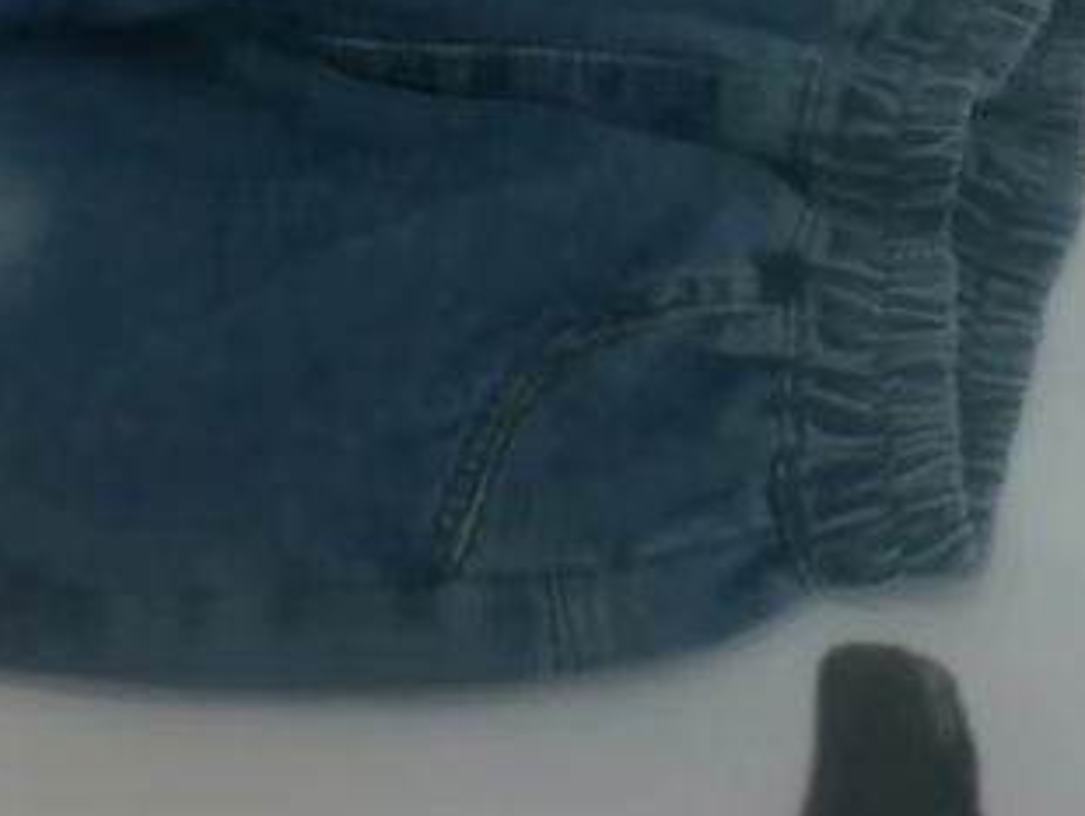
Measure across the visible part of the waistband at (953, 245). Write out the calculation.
Actual size ≈ 6.7 cm
Opposite edges: (813, 223), (1058, 263)
Size in pixels = √((1058 - 813)² + (263 - 223)²) = 248 px
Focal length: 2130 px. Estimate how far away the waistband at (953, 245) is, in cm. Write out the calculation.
Distance = focal length · actual size / size in pixels = 2130 · 6.7 / 248 = 57.5 cm
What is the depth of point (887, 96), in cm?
55.6
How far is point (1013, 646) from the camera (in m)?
0.479
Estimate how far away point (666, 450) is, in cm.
49.3
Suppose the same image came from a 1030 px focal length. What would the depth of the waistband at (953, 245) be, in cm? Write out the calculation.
Distance = focal length · actual size / size in pixels = 1030 · 6.7 / 248 = 27.8 cm
